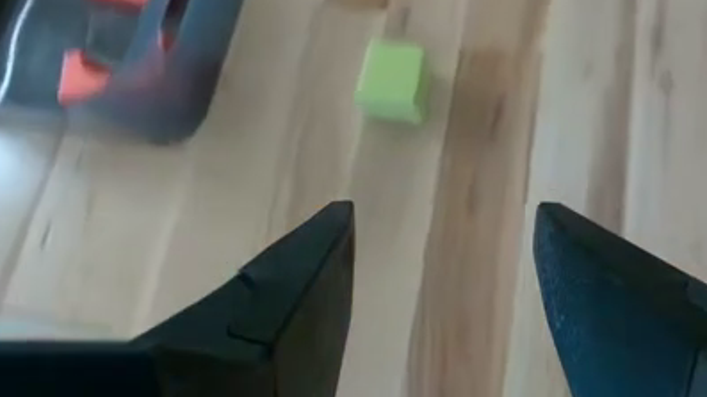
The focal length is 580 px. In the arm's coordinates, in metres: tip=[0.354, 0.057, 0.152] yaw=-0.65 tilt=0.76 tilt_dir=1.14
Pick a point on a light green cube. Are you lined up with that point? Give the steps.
Light green cube: at (390, 97)
Going straight down, the gripper lands at: (500, 311)
Offset right in the image: about -0.044 m
Offset up in the image: about 0.094 m
Image right, in the arm's axes = (cos(yaw), sin(yaw)) = (cos(-0.65), sin(-0.65)) = (0.796, -0.605)
Image up, in the arm's axes = (-sin(yaw), cos(yaw)) = (0.605, 0.796)
Move = offset right * image right + offset up * image up = -0.044 * (0.796, -0.605) + 0.094 * (0.605, 0.796) = (0.022, 0.101) m
New position = tip + move = (0.354, 0.057) + (0.022, 0.101) = (0.376, 0.158) m
Distance to move = sqrt(0.022^2 + 0.101^2) = 0.103 m
Lined up (within 0.02 m)? 0.103 >= 0.02, so no
